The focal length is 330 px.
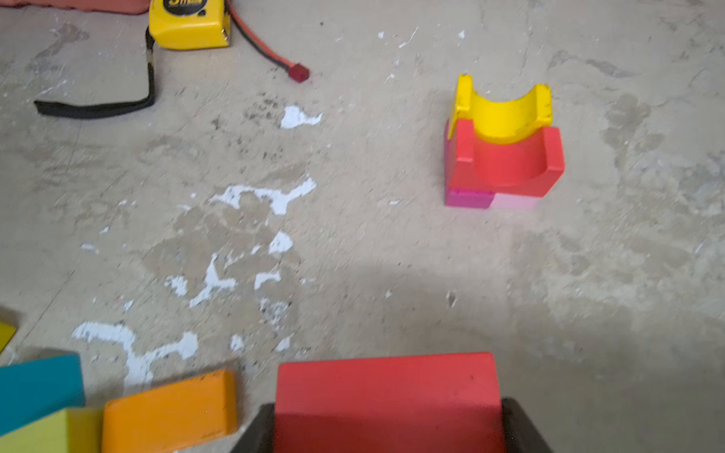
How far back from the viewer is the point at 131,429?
160mm

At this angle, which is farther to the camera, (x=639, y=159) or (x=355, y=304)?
(x=639, y=159)

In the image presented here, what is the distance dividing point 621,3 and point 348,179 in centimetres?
31.5

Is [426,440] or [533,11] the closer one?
[426,440]

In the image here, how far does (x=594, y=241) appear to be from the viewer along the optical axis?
206 millimetres

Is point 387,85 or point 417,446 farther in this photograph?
point 387,85

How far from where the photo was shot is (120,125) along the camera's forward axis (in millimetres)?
261

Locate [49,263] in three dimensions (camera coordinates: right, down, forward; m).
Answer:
(-0.191, 0.022, 0.216)

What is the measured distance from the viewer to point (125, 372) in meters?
0.186

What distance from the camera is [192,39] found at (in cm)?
27.8

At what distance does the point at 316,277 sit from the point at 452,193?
0.098 meters

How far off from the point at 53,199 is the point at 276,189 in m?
0.148

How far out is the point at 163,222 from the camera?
225mm

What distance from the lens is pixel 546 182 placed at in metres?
0.190

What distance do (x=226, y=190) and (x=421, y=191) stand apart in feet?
0.436

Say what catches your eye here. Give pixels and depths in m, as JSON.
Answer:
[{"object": "red block", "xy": [387, 421], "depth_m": 0.083}]

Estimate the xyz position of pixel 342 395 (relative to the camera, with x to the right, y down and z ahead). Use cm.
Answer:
(-0.5, 4.1, 8.6)

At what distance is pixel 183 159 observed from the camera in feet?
0.805
